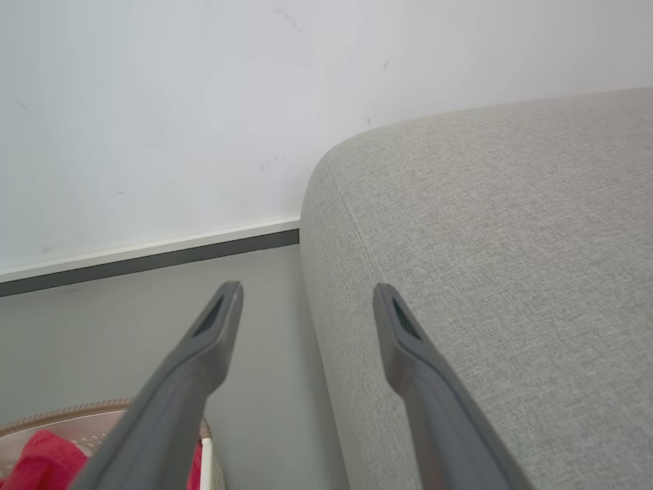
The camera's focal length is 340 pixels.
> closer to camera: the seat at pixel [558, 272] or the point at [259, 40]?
The seat at pixel [558, 272]
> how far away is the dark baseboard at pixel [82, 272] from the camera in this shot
69.7cm
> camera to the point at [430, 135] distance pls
34.0cm
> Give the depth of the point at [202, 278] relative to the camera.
71.1cm
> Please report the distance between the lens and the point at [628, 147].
26.4cm
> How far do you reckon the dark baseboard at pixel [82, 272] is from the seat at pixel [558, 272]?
83.8cm
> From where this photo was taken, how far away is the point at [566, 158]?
26.4cm
